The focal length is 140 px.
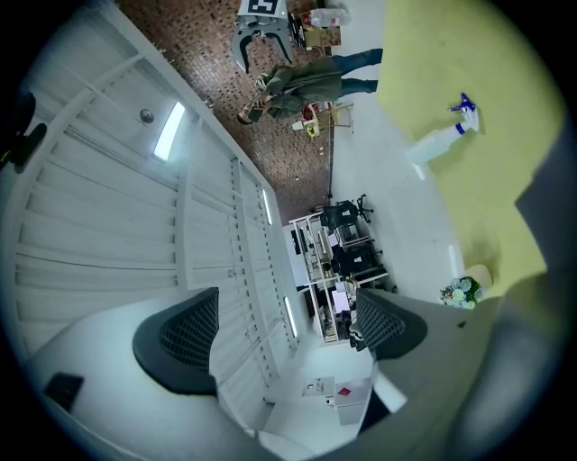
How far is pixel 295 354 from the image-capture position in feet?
9.46

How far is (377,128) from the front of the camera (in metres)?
1.42

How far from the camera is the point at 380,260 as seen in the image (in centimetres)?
263.0

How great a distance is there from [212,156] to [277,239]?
3056 mm

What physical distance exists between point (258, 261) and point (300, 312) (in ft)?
7.87

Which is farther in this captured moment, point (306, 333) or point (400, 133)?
point (306, 333)

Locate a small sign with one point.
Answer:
(344, 392)

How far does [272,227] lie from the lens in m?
4.50

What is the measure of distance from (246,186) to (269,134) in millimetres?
1563

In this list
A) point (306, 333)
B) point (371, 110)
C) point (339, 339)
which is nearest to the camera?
point (371, 110)

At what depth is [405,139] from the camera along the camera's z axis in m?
1.05

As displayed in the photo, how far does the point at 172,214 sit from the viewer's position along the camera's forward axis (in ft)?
4.65

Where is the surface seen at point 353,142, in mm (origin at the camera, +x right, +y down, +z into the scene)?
(1234, -1644, 2257)

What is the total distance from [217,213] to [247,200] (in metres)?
1.39

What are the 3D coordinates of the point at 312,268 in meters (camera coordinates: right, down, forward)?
(0.653, 1.206, 3.862)

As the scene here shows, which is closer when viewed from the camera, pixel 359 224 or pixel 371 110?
pixel 371 110

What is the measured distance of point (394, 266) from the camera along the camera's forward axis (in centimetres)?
206.1

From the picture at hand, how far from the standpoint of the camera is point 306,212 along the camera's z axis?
25.451ft
